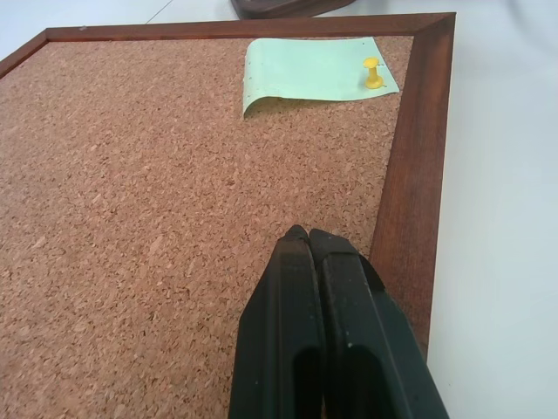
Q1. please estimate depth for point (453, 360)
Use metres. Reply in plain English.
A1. The image puts point (453, 360) at a depth of 0.09 meters.

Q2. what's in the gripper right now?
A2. Nothing, the jaws are closed together with no object visible between them.

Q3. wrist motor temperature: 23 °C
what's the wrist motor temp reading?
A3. 23 °C

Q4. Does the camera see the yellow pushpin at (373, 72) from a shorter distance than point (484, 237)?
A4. No.

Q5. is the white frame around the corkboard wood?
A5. The frame is brown, not white.

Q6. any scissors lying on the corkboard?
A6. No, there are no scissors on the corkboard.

